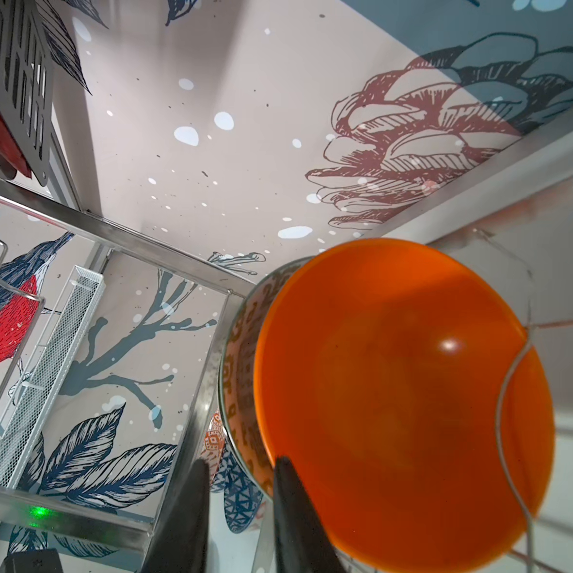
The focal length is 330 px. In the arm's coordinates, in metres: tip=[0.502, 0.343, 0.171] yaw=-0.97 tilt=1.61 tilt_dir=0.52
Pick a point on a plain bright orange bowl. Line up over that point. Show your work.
Plain bright orange bowl: at (400, 398)
Spot straight below the gripper: (434, 550)
Error right in the image ≈ 0.022 m, after correcting for the viewing angle (in raw pixels, the point is left of the landing spot)
Error up in the image ≈ 0.046 m
Image right, in the arm's axes = (cos(yaw), sin(yaw)) = (cos(-0.97), sin(-0.97)) = (0.565, -0.825)
Image up, in the arm's axes = (-sin(yaw), cos(yaw)) = (0.825, 0.565)
Move = error right × image right + error up × image up = 0.022 × (0.565, -0.825) + 0.046 × (0.825, 0.565) = (0.050, 0.008) m
Goal = tip + move = (0.502, 0.343) + (0.050, 0.008) = (0.552, 0.351) m
Distance to move = √(0.050² + 0.008²) = 0.051 m
Lined up before moving (within 0.02 m)? 0.051 ≥ 0.02, so no
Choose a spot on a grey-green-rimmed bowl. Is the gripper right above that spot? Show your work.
Grey-green-rimmed bowl: at (243, 362)
Spot straight below the gripper: (434, 550)
Error right in the image ≈ 0.000 m
Error up in the image ≈ 0.055 m
Image right, in the arm's axes = (cos(yaw), sin(yaw)) = (cos(-0.97), sin(-0.97)) = (0.565, -0.825)
Image up, in the arm's axes = (-sin(yaw), cos(yaw)) = (0.825, 0.565)
Move = error right × image right + error up × image up = 0.000 × (0.565, -0.825) + 0.055 × (0.825, 0.565) = (0.045, 0.031) m
Goal = tip + move = (0.502, 0.343) + (0.045, 0.031) = (0.547, 0.374) m
Distance to move = √(0.045² + 0.031²) = 0.055 m
Lined up (within 0.02 m)? 0.055 ≥ 0.02, so no
